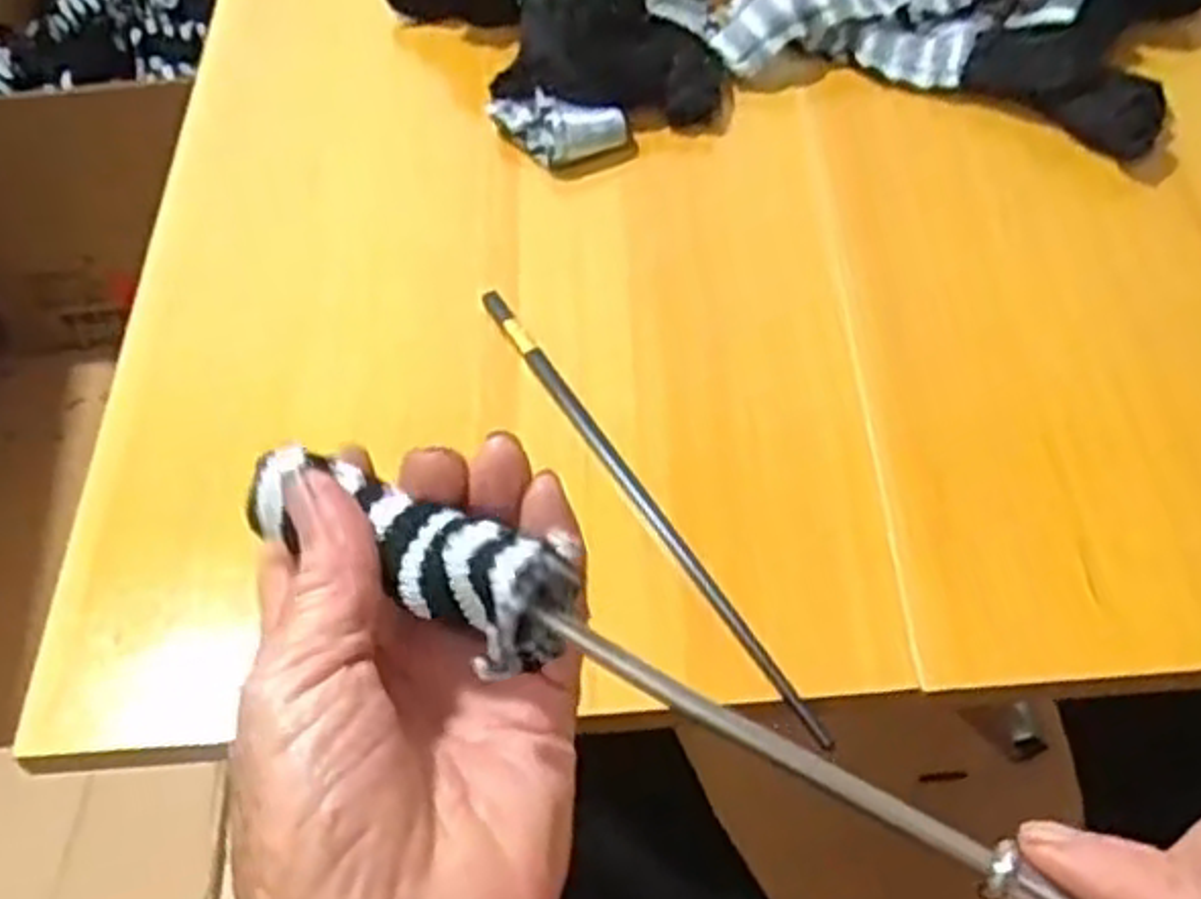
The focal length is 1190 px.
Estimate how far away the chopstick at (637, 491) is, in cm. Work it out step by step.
Edge pixels: (484, 292), (830, 751)
Real size ≈ 20.8 cm
Size in the image = √((830 - 484)² + (751 - 292)²) = 575 px
Distance from the camera = focal length × real size / size in the image = 1190 × 20.8 / 575 = 43.0 cm
